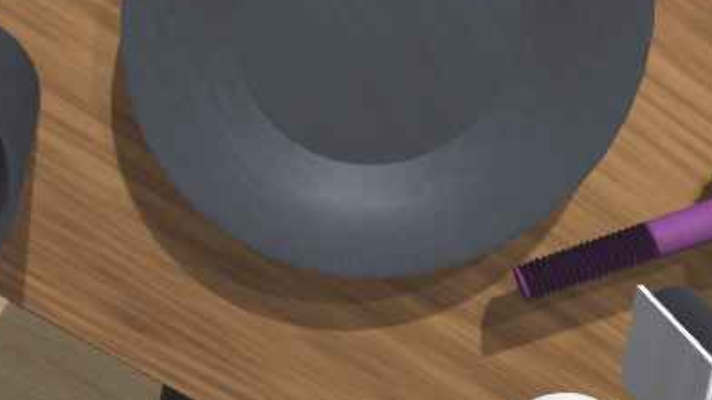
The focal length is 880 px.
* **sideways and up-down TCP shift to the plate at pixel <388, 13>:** Right 5 cm, up 1 cm.
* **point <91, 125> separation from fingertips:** 25 cm.
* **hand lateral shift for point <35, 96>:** Left 8 cm.
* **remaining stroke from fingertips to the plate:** 23 cm.
